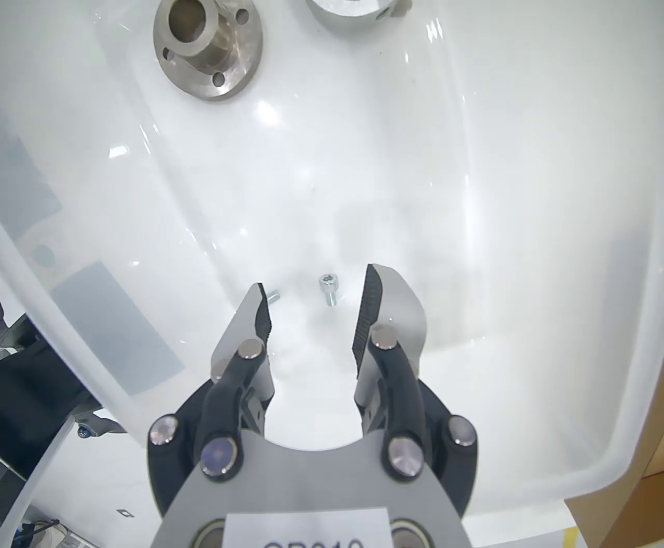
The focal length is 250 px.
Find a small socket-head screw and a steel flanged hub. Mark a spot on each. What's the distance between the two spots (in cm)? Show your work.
Small socket-head screw: at (328, 289), depth ~ 17.5 cm
Steel flanged hub: at (207, 48), depth ~ 10.9 cm
Difference across the image ~ 13.2 cm
Depth difference = 17.5 - 10.9 = 6.6 cm
Straight-line distance = sqrt(difference across the image**2 + depth difference**2) = sqrt(13.2**2 + 6.6**2) = 14.8 cm
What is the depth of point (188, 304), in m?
0.194
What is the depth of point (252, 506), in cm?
4.9
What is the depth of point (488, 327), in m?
0.177
